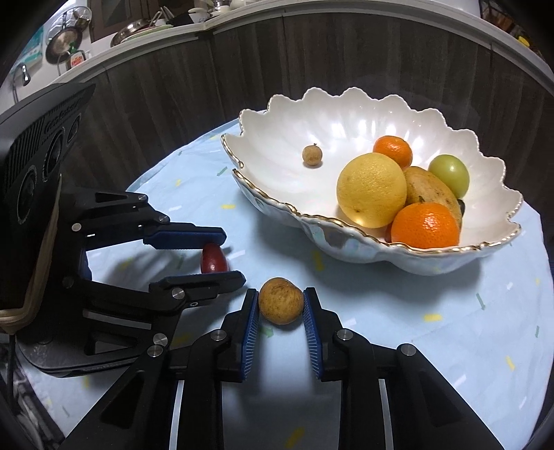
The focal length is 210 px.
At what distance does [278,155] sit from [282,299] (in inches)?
6.36

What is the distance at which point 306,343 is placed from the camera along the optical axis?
11.7cm

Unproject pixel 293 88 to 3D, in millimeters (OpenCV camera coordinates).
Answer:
(46, -496, 577)

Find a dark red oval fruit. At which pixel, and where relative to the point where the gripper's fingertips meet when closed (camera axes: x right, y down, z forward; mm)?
[214,262], offset (-44, -21, 6)

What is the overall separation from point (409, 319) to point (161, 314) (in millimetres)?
147

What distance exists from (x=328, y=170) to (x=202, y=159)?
0.538 ft

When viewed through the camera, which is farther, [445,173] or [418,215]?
[445,173]

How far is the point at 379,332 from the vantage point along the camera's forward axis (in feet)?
0.375

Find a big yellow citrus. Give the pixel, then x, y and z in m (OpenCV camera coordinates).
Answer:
[371, 190], at (0.060, -0.031, 0.128)

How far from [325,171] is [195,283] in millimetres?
170

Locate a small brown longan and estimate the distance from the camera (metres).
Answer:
(312, 155), 0.207 metres

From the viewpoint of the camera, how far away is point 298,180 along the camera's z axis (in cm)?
20.4

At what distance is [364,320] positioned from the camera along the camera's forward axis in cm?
12.1

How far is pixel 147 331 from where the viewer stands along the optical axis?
7.7cm

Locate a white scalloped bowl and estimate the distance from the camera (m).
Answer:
(432, 262), 0.083 m

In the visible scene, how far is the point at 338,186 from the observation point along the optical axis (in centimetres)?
14.9

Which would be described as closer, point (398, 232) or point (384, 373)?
point (384, 373)

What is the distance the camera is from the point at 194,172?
0.797 ft

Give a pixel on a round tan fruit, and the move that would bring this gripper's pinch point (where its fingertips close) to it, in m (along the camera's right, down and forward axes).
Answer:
[281,305], offset (0.000, -0.003, -0.024)

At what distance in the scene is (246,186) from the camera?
113 mm

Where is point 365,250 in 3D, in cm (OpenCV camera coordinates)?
(3.9, 0.5, 9.1)

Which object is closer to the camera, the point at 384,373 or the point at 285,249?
the point at 384,373
